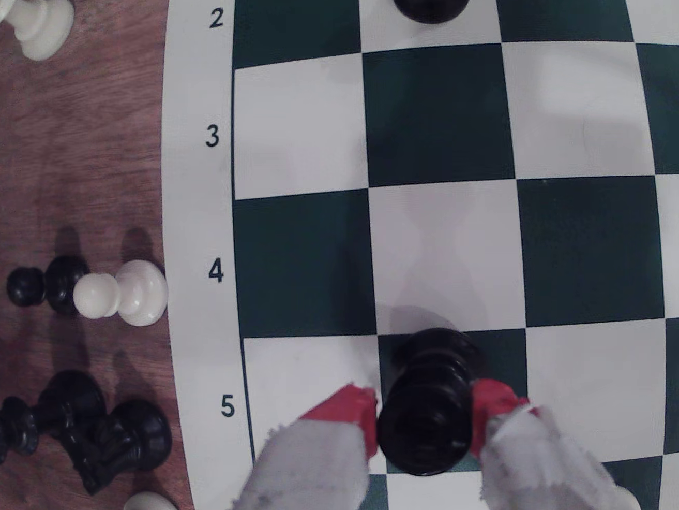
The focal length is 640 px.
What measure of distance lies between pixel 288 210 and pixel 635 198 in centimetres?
8.9

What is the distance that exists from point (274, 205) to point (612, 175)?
0.09 metres

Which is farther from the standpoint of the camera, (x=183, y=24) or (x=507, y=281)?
(x=183, y=24)

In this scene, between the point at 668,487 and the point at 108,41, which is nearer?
the point at 668,487

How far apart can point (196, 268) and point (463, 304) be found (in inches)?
2.85

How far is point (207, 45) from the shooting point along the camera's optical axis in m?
0.17

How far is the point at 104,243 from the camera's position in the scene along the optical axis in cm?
17.9

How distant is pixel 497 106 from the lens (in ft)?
0.51

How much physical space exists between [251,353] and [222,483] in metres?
0.04

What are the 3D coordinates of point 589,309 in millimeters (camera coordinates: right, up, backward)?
(62, -14, -149)

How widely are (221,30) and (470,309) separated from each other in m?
0.11

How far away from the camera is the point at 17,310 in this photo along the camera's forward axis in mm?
188

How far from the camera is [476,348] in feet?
0.49

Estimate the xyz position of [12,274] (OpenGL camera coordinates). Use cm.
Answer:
(-9.3, -0.5, -15.4)

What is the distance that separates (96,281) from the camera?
14.9cm

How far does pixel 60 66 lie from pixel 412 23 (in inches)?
4.70

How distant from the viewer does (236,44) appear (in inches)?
6.73

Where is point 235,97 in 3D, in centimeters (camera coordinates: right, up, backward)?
(-3.0, 4.4, -17.0)

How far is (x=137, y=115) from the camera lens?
0.18 m

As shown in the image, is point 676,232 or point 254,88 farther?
point 254,88

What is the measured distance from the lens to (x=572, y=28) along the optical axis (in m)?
0.15
